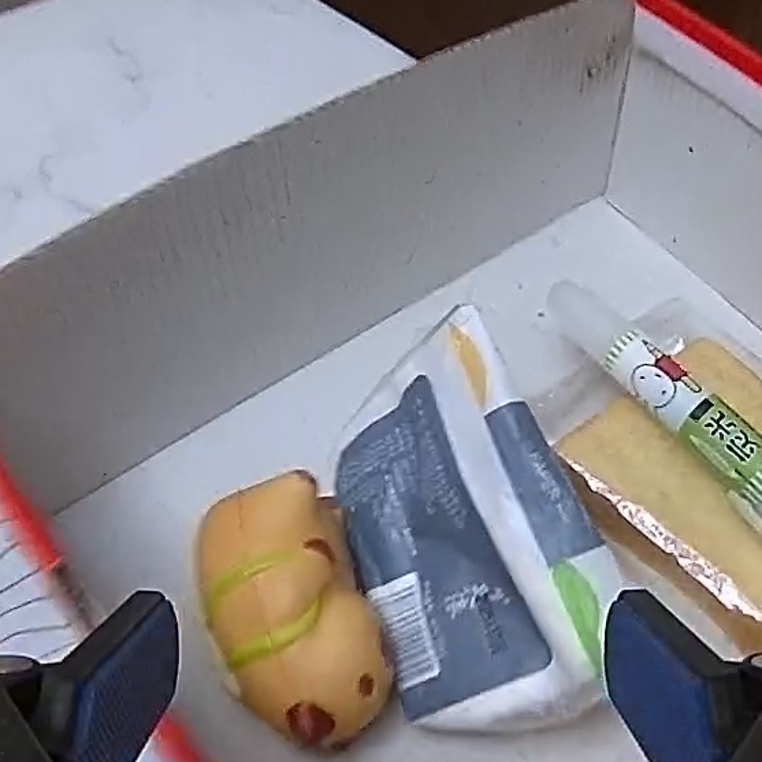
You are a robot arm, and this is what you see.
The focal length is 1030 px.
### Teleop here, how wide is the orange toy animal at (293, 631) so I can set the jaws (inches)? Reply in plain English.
The real width of the orange toy animal at (293, 631) is roughly 1.7 inches.

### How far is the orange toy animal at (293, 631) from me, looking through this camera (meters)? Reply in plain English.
Measured from the camera, the orange toy animal at (293, 631) is 0.268 meters away.

